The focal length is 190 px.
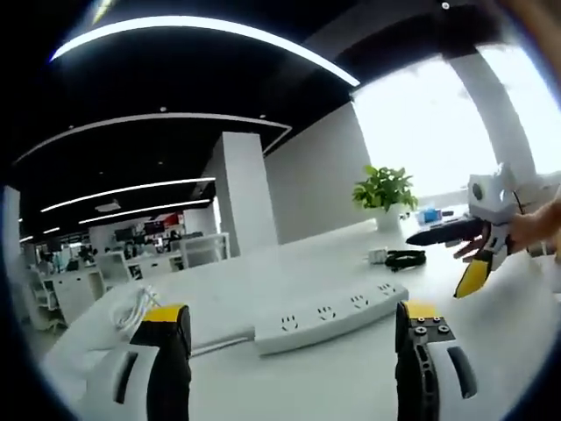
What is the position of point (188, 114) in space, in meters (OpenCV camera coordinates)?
(-1.433, -1.520, 2.044)

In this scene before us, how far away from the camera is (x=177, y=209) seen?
4.503m

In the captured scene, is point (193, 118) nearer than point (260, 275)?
No

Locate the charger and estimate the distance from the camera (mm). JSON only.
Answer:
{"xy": [399, 258], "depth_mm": 356}

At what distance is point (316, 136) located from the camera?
2700 mm

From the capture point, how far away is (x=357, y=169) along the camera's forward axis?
91.11 inches

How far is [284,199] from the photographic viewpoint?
3337 millimetres

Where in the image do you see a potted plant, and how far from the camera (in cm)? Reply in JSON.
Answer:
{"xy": [384, 195], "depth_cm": 84.4}

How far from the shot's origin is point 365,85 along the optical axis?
1963 millimetres

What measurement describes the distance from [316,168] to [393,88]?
5.726 ft

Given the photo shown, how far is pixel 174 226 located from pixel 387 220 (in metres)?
4.889

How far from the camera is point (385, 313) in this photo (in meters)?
0.195

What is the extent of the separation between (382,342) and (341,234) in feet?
3.026

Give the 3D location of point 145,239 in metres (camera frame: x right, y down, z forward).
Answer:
(-3.640, 0.457, 3.668)

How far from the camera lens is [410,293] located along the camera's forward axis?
0.222 metres

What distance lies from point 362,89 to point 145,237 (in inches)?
216.13

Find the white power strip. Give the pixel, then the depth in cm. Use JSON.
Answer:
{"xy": [331, 313], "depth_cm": 20.2}

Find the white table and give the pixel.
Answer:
[351,386]

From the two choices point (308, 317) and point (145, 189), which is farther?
point (145, 189)

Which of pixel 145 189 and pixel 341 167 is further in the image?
pixel 145 189

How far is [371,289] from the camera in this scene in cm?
22.5
